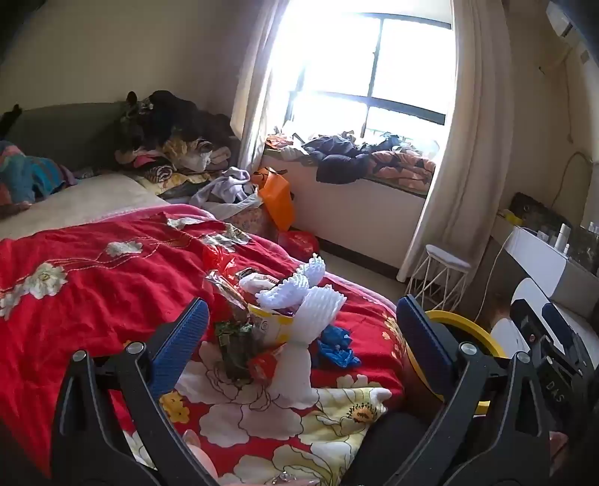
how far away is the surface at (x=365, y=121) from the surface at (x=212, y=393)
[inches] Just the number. 96.0
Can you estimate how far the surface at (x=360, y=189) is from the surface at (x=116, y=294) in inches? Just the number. 61.2
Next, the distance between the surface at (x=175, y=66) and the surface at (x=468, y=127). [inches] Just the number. 105.5
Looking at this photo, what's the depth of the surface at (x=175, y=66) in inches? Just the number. 65.5
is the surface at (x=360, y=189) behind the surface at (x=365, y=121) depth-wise no
